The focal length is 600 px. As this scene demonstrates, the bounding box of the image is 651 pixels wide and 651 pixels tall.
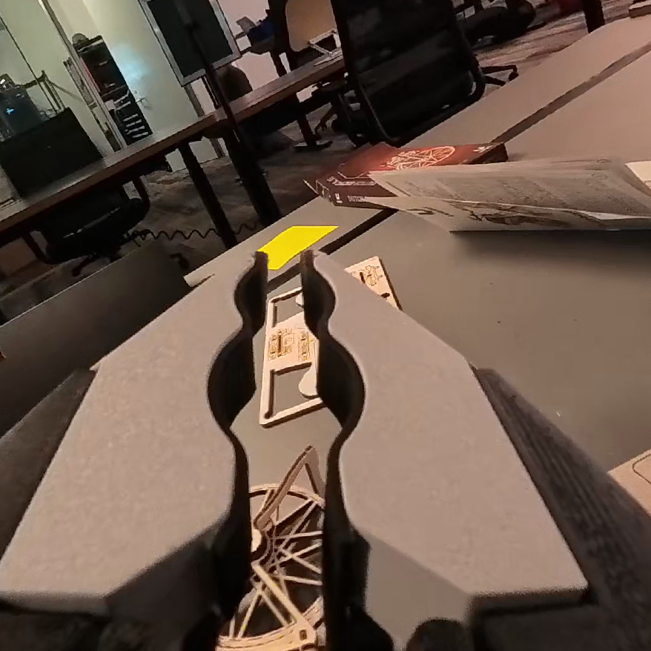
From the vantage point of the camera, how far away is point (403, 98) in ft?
7.340

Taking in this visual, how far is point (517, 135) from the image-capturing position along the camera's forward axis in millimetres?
573

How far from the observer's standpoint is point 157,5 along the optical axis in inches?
77.92

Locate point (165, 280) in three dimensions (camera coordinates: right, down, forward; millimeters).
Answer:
(-153, -43, 560)

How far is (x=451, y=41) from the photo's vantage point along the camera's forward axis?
2.246m

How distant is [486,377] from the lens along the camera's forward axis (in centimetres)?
9.7

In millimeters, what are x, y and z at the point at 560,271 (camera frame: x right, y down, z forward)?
(128, -30, 335)

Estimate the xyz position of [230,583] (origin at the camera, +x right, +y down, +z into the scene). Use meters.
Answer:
(-0.012, 0.033, 0.077)

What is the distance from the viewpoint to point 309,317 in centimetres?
12.7

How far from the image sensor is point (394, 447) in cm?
8.3

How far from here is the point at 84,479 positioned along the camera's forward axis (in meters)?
0.076

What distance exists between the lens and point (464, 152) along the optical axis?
531 millimetres
